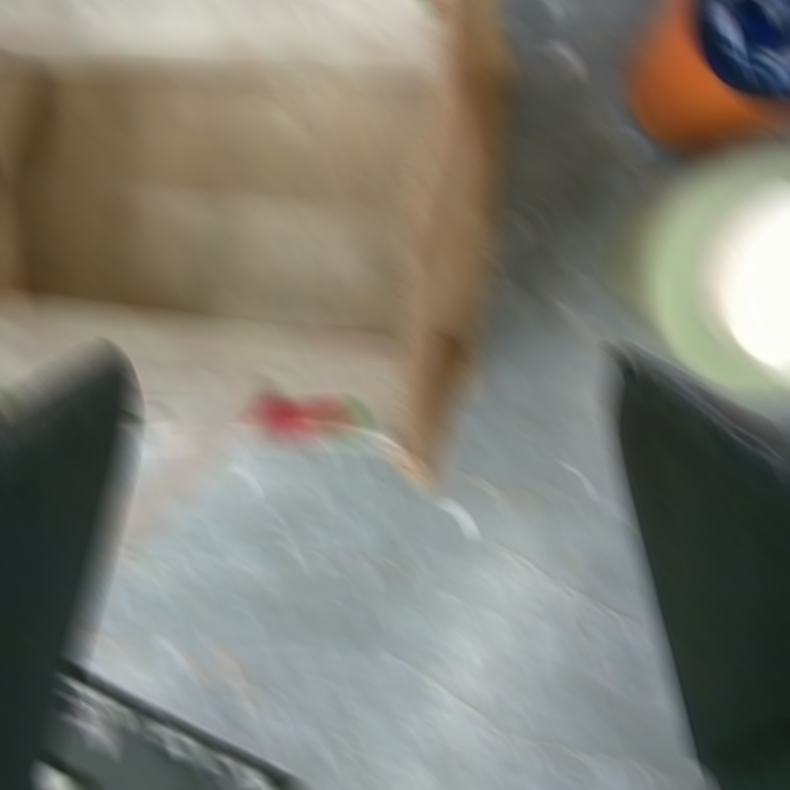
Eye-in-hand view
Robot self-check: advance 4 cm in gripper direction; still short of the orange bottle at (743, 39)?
Yes.
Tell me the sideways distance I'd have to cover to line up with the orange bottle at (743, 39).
Right by 9.4 cm.
